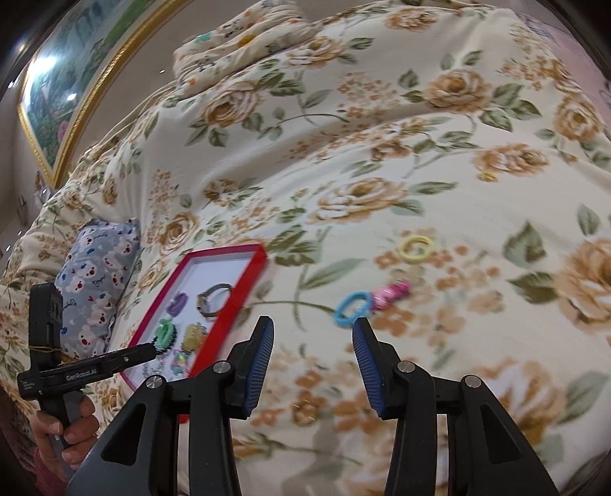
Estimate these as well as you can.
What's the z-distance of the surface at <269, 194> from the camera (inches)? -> About 20.1 inches
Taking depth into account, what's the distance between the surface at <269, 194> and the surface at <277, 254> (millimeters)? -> About 203 millimeters
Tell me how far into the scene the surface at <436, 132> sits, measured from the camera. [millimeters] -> About 387 millimeters
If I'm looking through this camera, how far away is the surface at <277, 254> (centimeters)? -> About 36.9 centimeters
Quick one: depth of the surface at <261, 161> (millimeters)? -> About 559 millimeters
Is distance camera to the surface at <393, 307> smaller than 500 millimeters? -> Yes
